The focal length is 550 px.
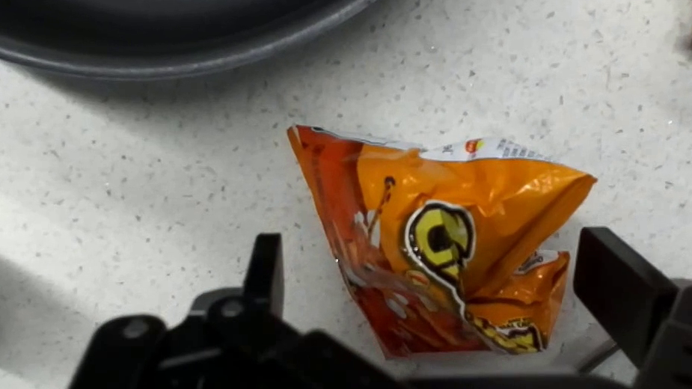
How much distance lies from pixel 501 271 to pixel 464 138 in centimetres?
6.7

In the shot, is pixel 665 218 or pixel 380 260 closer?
pixel 380 260

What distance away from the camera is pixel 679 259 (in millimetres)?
252

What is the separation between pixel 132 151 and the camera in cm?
24.3

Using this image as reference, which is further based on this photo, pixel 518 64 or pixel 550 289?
pixel 518 64

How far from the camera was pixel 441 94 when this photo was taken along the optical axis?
23.3cm

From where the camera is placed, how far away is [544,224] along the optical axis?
0.187 metres

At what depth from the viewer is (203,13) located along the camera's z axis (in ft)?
0.700

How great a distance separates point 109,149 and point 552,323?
19.7cm

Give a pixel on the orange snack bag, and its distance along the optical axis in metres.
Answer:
(442, 250), 0.188 metres

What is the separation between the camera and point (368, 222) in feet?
0.658

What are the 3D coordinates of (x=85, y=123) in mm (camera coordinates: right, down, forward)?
(-116, -31, 240)

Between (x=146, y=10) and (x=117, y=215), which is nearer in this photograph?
(x=146, y=10)

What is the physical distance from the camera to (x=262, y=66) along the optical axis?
0.231 metres

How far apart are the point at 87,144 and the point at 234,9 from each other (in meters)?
0.093

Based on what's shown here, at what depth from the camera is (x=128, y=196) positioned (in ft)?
0.819

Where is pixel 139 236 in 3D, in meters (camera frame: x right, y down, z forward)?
(-0.098, 0.020, 0.255)

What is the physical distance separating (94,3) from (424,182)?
146 mm
